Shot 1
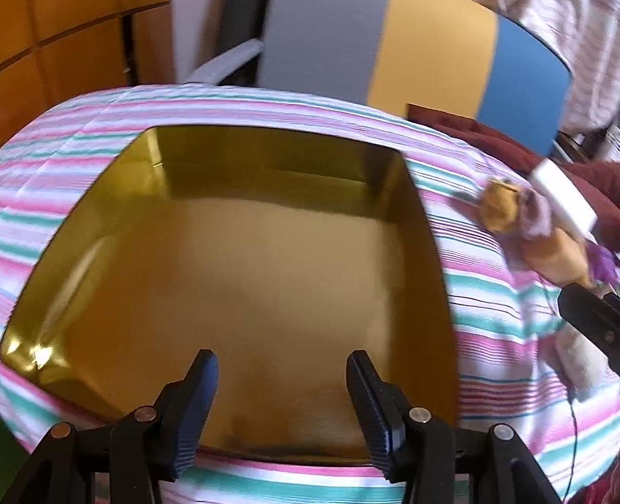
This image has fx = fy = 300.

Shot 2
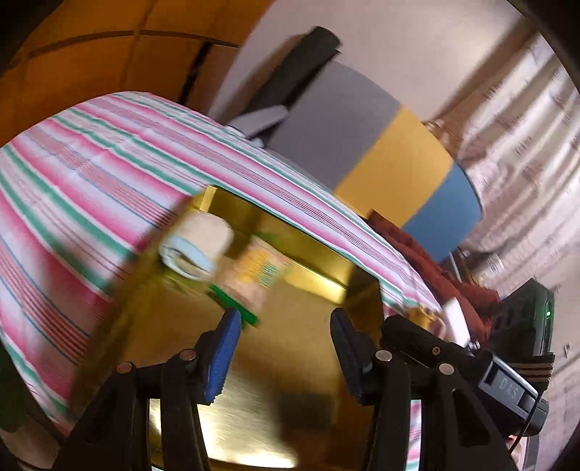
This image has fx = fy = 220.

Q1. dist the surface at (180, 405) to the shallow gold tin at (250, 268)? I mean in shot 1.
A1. 15.6 cm

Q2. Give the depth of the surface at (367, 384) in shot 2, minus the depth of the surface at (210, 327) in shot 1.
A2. -12.3 cm

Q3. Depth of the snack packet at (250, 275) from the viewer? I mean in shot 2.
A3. 23.0 cm

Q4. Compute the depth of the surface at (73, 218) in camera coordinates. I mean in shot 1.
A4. 17.8 cm

